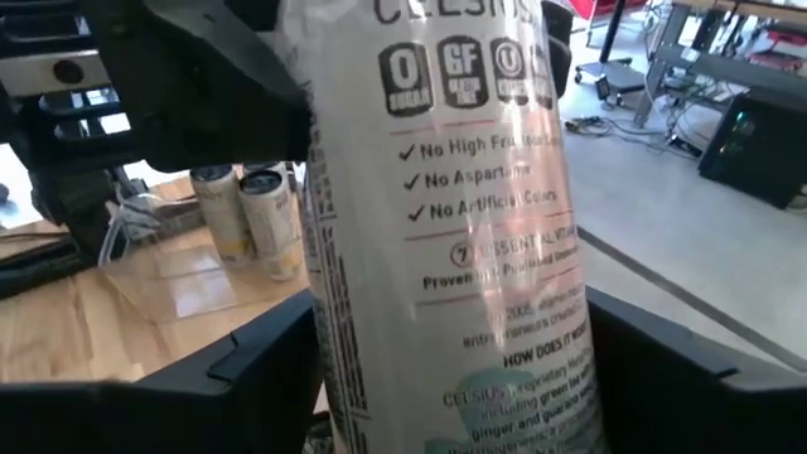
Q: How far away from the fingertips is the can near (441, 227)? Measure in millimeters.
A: 48
